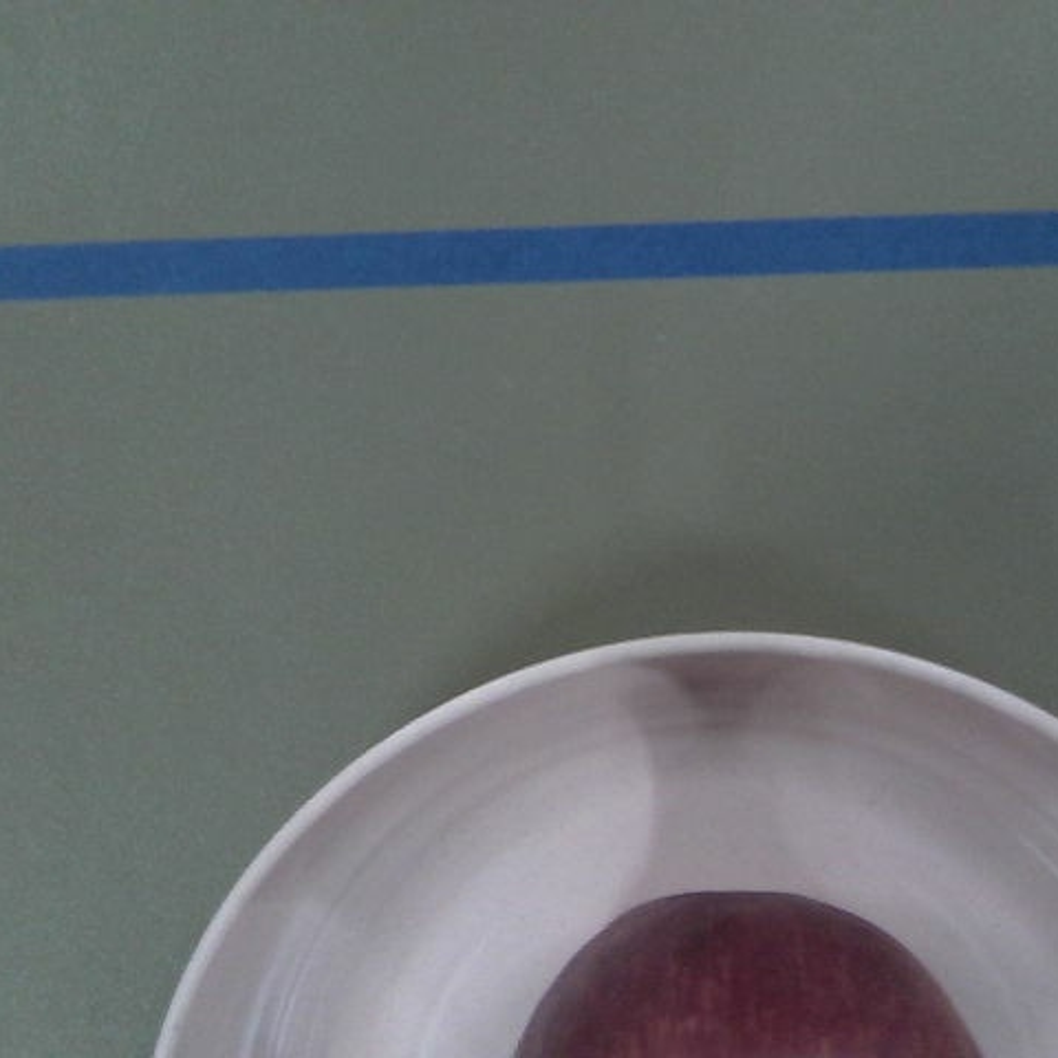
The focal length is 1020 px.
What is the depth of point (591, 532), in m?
0.191
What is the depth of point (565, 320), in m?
0.189
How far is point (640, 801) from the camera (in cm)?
18.6
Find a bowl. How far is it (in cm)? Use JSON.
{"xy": [865, 781], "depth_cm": 18.4}
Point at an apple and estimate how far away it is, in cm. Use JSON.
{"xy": [699, 975], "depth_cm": 15.3}
